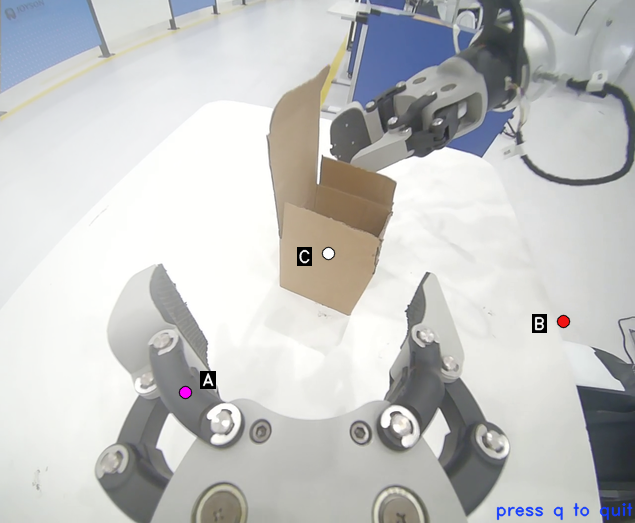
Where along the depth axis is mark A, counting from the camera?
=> 0.063 m
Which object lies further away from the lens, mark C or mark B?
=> mark B
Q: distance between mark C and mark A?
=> 0.143 m
